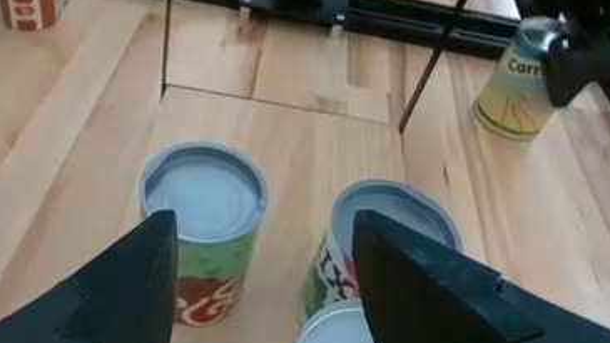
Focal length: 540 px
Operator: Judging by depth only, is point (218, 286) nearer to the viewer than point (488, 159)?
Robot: yes
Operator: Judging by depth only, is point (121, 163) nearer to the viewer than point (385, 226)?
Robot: no
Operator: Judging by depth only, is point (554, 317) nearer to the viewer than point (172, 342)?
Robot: yes
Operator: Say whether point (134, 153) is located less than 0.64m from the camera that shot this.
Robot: yes
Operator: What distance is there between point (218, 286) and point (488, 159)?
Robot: Around 0.340m, point to point.
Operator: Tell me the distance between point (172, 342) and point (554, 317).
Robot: About 0.306m.
